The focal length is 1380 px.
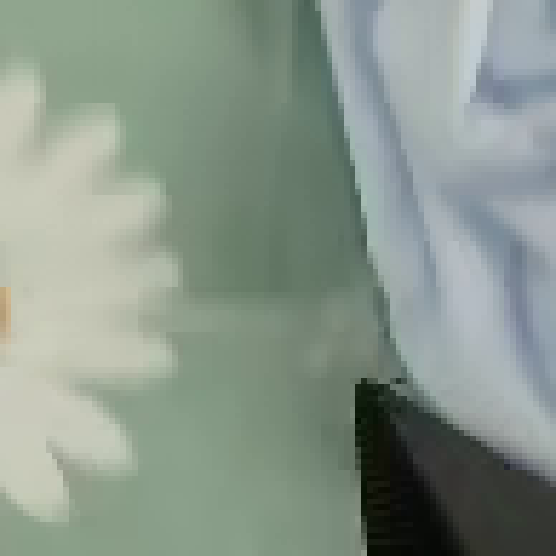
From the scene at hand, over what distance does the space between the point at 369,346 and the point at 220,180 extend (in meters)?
0.06

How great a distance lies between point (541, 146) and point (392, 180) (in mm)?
43

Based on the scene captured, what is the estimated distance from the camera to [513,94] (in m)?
0.34

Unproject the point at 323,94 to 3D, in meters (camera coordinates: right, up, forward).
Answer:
(0.011, 0.043, 0.322)

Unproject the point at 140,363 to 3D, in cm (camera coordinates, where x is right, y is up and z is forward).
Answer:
(-3.1, -2.0, 31.3)

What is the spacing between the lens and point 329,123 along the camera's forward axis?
0.32 metres

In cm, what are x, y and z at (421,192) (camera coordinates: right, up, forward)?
(3.5, 2.1, 33.6)

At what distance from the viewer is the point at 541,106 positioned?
34.7 cm

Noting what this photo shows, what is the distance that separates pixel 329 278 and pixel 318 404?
1.20 inches

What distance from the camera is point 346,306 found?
332 millimetres

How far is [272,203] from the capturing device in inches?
12.62

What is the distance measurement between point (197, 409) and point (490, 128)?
100 millimetres

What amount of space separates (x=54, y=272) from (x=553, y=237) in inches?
5.11

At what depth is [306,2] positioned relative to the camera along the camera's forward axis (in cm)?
31.8

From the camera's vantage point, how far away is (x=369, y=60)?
0.33 m

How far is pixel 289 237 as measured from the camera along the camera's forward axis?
32.3cm

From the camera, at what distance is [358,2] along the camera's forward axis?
1.059 feet

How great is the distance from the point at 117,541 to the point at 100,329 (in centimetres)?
5.0
